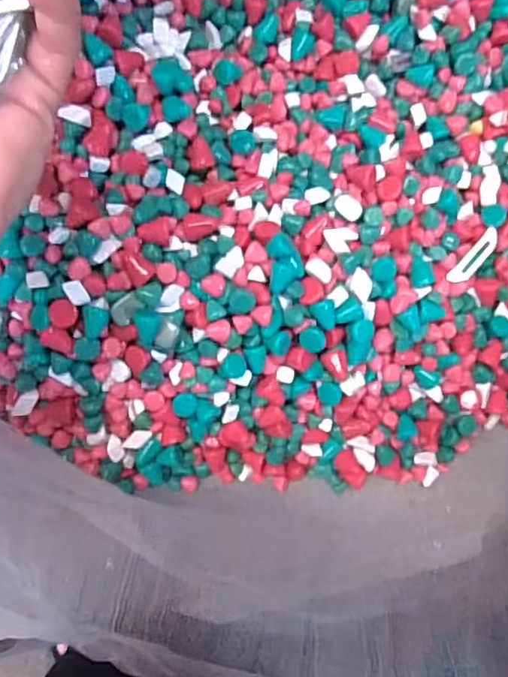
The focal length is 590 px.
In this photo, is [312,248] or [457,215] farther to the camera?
[457,215]

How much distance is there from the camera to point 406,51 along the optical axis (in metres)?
0.362

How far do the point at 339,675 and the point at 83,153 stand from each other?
0.309m

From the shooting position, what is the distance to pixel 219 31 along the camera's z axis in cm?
36.3

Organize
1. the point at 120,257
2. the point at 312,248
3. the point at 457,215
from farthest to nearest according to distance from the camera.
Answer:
the point at 457,215
the point at 312,248
the point at 120,257

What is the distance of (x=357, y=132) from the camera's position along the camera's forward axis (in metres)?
0.354

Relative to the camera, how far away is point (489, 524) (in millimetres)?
379

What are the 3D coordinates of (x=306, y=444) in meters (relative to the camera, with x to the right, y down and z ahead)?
(0.033, 0.065, 0.366)

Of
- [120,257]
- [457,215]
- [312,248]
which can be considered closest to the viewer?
[120,257]

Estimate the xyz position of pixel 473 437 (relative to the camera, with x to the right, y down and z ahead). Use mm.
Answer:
(139, 62, 374)

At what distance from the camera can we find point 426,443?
0.379 meters

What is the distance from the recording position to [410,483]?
37.9 centimetres

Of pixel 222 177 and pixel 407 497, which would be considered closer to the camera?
pixel 222 177

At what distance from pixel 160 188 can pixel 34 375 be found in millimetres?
122

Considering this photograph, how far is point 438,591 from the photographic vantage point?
35.9cm

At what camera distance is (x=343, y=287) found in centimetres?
32.1

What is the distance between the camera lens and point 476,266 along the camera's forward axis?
343 mm

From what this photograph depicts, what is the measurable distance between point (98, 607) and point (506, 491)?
258mm

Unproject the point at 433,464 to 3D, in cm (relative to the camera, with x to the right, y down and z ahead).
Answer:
(11.4, 8.1, 37.9)

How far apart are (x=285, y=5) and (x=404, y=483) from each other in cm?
30.6

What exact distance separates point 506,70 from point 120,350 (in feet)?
0.943

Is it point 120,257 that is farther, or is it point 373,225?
point 373,225

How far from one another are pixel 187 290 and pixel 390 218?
126mm
